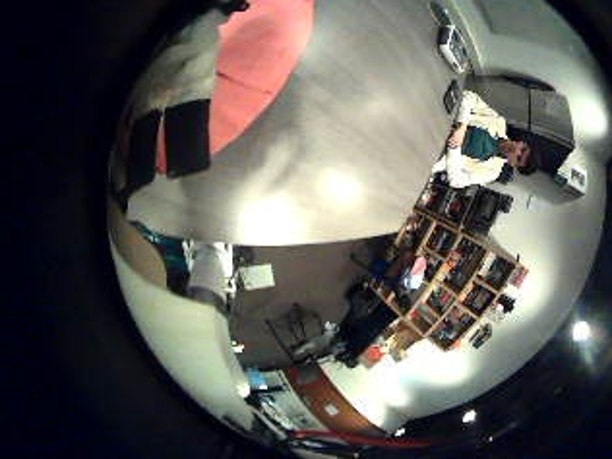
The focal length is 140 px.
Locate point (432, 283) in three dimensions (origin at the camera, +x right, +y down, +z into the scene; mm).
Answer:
(1454, 777, 1307)

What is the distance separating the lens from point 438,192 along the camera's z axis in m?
1.34

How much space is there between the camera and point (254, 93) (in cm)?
12.0

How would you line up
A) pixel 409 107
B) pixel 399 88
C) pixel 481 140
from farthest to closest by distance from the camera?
pixel 481 140, pixel 409 107, pixel 399 88

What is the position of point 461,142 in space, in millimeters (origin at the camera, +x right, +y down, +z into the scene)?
(825, -475, 382)

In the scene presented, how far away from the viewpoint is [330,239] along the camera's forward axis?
0.36 metres

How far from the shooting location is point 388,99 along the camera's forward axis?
199mm

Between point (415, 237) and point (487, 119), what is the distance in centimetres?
178.9

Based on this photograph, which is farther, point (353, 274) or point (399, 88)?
point (353, 274)

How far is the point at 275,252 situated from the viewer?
4.402ft

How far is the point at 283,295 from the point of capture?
166.2 centimetres

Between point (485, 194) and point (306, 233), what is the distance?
2067mm

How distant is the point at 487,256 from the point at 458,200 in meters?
0.78

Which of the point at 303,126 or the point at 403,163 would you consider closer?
the point at 303,126

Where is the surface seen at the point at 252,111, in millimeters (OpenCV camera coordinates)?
(-65, -110, 122)

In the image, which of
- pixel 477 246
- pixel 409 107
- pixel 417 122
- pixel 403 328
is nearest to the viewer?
pixel 409 107

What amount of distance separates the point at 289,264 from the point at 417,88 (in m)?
1.51

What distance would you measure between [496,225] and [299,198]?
2239mm

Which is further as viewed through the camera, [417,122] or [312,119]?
[417,122]

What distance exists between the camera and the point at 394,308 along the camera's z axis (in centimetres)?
174.2

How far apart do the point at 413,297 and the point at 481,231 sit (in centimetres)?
133.6

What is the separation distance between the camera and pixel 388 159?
28.4cm

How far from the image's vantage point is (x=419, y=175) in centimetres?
34.3
